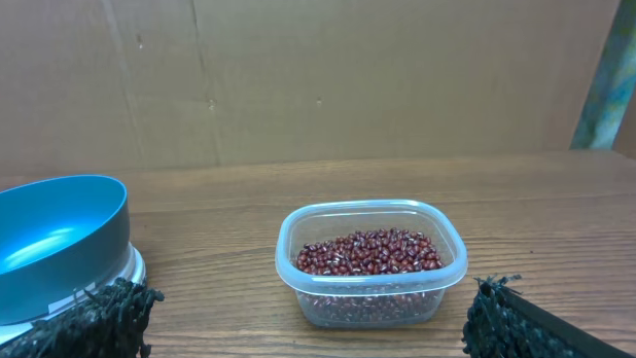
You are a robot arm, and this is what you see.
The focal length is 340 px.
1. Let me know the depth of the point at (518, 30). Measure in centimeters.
Roughly 54 cm
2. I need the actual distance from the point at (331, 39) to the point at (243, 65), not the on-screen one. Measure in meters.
Roughly 0.15 m
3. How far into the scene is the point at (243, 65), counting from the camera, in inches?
Roughly 22 in
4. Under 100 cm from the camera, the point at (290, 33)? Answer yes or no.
Yes
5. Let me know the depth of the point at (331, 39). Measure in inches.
Roughly 21 in
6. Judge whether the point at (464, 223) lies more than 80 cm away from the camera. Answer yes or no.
No
